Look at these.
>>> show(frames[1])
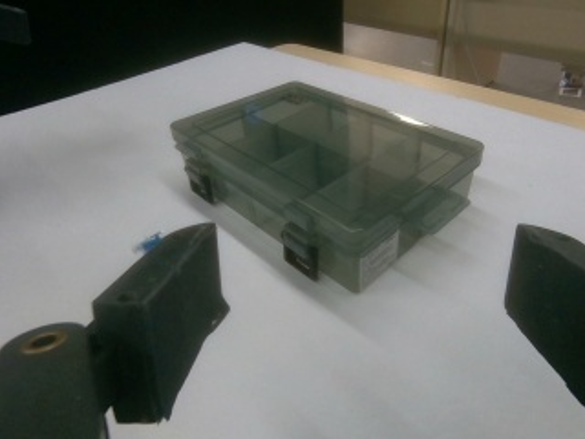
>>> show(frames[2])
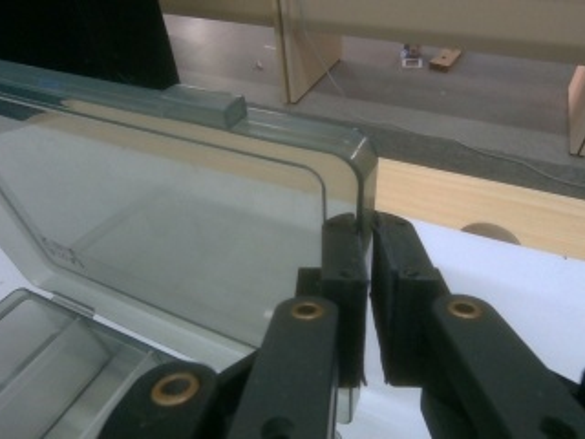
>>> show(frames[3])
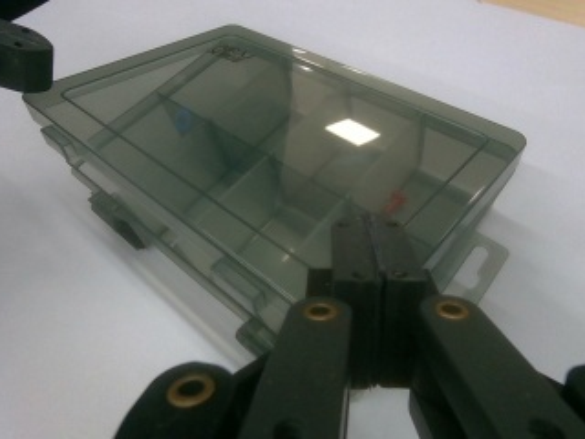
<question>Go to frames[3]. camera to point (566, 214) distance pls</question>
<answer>About 7.8 in.</answer>
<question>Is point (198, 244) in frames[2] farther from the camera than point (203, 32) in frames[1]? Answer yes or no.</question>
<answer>No.</answer>
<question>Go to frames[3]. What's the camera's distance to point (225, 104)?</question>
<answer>About 9.5 in.</answer>
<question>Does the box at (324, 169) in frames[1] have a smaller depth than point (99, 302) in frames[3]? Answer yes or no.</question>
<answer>No.</answer>
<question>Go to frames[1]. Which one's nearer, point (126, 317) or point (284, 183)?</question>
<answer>Point (126, 317).</answer>
